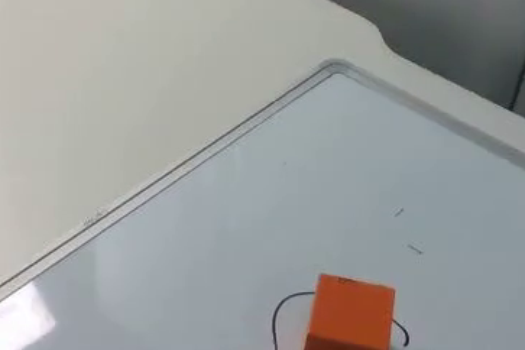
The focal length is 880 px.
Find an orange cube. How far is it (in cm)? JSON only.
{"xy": [347, 342], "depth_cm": 51.6}
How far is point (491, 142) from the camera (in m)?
0.741
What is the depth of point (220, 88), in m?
0.784
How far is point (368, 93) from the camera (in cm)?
78.4
